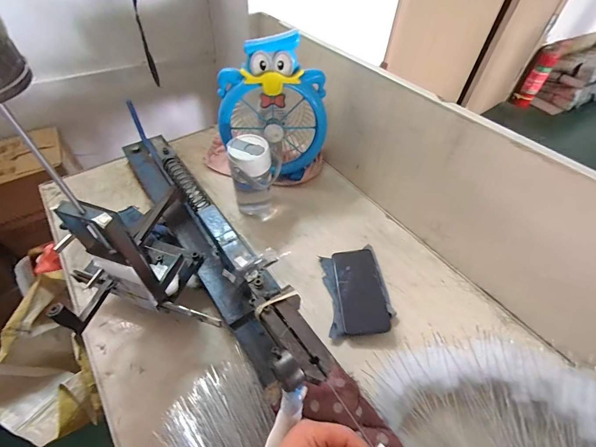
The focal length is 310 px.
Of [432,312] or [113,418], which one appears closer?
[113,418]

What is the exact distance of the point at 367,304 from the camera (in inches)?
20.84

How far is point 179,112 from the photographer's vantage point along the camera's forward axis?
1187 mm

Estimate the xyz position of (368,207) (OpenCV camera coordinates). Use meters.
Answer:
(0.162, -0.035, 0.707)

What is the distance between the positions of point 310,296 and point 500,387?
305 mm

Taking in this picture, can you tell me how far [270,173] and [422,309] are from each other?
0.384 m

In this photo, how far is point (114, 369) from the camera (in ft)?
1.549

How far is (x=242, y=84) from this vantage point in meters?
0.586

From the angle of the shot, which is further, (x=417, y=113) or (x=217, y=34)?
(x=217, y=34)

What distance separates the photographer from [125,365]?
0.477m

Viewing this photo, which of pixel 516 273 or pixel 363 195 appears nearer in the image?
pixel 516 273

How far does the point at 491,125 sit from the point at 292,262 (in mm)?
393

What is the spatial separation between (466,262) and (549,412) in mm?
248

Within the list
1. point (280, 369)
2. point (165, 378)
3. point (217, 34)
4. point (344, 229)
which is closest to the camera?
point (280, 369)

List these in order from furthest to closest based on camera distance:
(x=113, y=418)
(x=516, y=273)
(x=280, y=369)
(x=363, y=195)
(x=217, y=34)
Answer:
(x=217, y=34)
(x=363, y=195)
(x=516, y=273)
(x=113, y=418)
(x=280, y=369)

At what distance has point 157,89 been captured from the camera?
3.542 ft

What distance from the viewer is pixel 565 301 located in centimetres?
46.7

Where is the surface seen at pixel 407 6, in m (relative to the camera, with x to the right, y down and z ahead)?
(0.490, -0.973, 1.387)

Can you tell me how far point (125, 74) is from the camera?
1.019 meters

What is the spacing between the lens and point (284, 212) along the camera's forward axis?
68.7cm

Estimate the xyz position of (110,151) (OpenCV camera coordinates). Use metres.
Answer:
(-0.724, -0.276, 1.191)

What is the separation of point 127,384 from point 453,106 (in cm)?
65.1

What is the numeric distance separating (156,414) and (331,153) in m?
0.624
